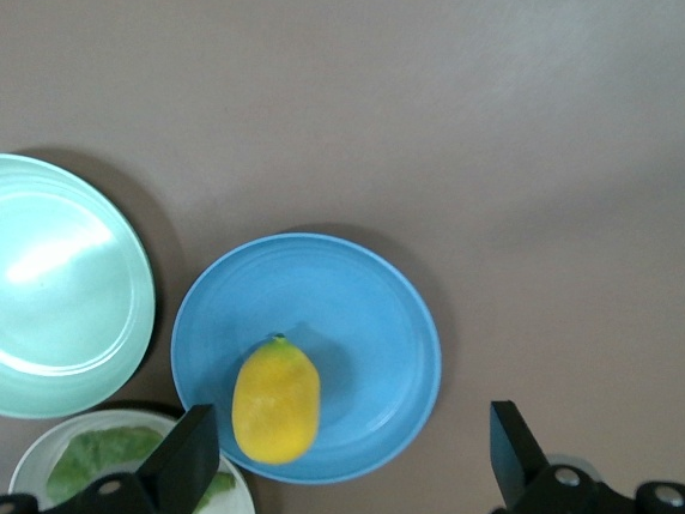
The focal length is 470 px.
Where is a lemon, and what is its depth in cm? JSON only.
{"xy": [276, 405], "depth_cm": 29.6}
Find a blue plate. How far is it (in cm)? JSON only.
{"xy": [317, 289], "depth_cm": 34.2}
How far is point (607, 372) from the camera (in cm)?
36.0
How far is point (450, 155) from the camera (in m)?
0.331
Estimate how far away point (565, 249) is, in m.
0.342
